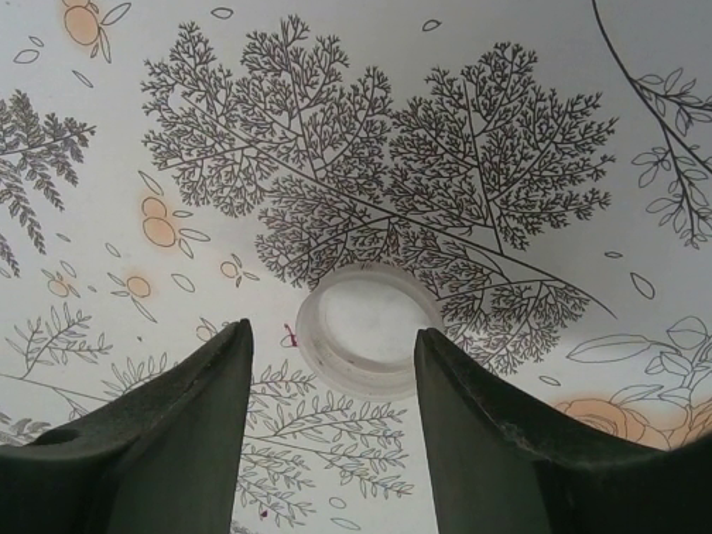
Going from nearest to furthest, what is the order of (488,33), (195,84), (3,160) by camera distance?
(488,33), (195,84), (3,160)

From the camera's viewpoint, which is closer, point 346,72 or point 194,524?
point 194,524

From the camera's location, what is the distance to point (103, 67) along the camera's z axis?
147 mm

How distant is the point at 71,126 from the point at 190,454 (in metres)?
0.12

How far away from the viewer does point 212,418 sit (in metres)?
0.10

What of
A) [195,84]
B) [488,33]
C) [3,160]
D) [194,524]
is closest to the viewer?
[194,524]

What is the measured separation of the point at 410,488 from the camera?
0.19 meters

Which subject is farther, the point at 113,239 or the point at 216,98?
the point at 113,239

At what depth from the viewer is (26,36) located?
14.8cm

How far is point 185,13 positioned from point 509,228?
0.10m

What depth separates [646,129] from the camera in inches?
4.84

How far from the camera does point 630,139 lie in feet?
0.41

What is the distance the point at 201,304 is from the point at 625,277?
12.3 cm

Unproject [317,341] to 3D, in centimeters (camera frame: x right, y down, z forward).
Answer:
(-1.2, 2.3, 17.2)

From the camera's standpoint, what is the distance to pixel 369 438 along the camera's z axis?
0.19 meters

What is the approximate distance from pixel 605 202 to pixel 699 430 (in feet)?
0.24

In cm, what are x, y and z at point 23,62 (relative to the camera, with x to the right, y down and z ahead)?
(-9.4, -5.8, 15.2)

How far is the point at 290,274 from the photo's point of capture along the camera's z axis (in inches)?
6.45

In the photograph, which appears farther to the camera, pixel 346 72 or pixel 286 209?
pixel 286 209

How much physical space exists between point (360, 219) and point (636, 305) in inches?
2.90

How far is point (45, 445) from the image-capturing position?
0.220ft

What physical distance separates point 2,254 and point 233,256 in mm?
91

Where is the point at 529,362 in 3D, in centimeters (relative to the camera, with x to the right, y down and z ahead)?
(4.9, 2.7, 15.8)
